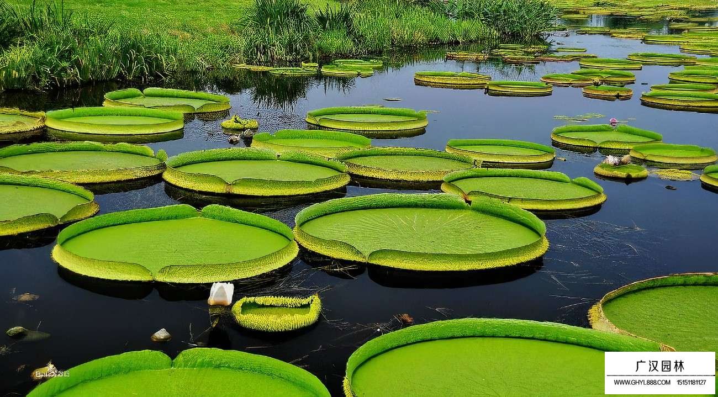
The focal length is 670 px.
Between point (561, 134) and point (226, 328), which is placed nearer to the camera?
point (226, 328)

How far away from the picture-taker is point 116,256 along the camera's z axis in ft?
13.4

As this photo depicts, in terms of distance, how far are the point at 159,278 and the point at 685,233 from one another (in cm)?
388

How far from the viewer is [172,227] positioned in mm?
4531

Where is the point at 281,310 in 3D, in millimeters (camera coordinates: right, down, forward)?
(-408, 591, 3561)

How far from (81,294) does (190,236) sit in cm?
80

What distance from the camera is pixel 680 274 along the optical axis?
4078mm

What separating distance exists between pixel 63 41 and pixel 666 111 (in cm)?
916

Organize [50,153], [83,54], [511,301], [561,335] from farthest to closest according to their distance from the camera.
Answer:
[83,54] → [50,153] → [511,301] → [561,335]

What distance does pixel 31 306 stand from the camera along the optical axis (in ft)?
12.1

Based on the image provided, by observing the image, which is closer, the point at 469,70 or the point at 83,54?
the point at 83,54

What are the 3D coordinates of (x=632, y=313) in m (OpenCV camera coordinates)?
(1.47, 0.62, 3.62)

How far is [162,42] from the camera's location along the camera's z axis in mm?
12148

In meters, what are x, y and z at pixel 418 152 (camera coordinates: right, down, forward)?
(0.60, -0.46, 6.71)

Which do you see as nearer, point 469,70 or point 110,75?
point 110,75

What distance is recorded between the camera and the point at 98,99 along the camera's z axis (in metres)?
9.59

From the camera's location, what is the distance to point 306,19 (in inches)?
571

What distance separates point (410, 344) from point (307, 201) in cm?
250

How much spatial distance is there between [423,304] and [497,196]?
5.66ft

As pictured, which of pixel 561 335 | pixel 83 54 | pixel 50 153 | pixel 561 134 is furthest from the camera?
pixel 83 54

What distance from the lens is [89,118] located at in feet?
25.8

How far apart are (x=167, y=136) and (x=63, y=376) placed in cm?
523

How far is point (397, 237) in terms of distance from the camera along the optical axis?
4.55 meters
